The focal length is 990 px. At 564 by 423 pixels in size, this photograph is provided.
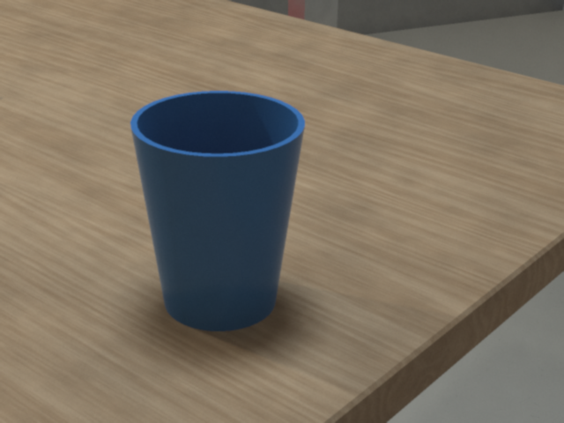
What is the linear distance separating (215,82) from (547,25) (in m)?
3.627

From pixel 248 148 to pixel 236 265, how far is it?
0.231ft

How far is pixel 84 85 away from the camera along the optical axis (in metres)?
0.778

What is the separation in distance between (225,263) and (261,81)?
363 millimetres

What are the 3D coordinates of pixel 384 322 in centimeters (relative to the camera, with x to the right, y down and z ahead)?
(5.1, 5.5, 48.8)

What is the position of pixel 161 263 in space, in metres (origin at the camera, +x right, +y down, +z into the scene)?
(-0.057, 0.025, 0.472)

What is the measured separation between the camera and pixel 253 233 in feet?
1.479

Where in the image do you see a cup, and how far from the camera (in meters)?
(218,201), 0.436 meters

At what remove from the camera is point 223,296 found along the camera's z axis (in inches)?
18.35

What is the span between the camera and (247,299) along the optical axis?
47.2 cm

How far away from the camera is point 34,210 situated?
0.588 metres

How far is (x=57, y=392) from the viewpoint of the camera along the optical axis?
17.07 inches

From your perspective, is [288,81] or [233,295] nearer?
[233,295]

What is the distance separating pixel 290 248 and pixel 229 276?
98mm

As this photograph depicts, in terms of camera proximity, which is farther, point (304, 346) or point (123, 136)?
point (123, 136)

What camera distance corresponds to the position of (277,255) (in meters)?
0.473

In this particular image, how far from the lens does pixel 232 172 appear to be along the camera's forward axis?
1.404 feet
